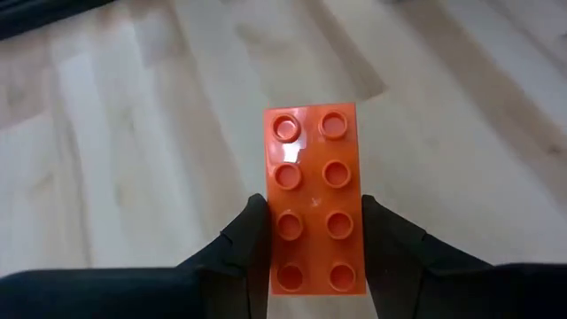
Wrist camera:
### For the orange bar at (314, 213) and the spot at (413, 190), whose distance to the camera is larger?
The spot at (413, 190).

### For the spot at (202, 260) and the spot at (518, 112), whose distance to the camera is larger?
The spot at (518, 112).

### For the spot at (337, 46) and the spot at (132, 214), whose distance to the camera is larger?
The spot at (337, 46).

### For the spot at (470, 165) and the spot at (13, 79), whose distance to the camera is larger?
The spot at (13, 79).

